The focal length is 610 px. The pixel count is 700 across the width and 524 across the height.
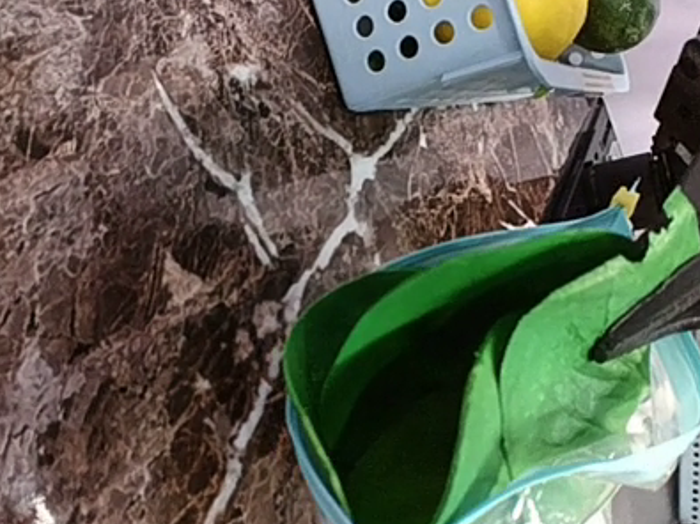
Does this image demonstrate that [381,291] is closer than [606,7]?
Yes

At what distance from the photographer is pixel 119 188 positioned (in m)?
0.158

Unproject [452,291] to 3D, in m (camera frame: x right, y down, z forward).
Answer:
(0.023, 0.006, 0.132)

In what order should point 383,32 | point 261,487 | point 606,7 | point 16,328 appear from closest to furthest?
point 16,328 < point 261,487 < point 383,32 < point 606,7

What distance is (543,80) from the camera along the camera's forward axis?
0.193 metres

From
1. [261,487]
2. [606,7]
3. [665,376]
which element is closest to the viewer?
[665,376]

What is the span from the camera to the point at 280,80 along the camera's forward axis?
0.218m

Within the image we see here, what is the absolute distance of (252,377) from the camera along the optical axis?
7.23 inches

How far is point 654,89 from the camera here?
2.006 ft

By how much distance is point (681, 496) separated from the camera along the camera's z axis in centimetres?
63.2

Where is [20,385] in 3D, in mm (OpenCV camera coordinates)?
(-78, 28, 127)

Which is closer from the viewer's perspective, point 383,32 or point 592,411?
point 592,411

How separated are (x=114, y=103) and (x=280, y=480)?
0.410 ft

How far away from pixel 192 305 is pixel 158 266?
0.015 meters

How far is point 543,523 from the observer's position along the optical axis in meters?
0.129

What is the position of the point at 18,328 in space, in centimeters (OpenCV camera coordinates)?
(-7.9, 1.5, 12.9)

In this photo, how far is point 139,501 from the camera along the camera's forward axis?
5.68 inches

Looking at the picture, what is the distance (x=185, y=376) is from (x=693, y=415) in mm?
148

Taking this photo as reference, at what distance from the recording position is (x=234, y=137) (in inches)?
7.70

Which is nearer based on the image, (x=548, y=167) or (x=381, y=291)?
(x=381, y=291)

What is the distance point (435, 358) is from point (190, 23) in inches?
5.29

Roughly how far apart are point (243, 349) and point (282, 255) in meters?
0.036
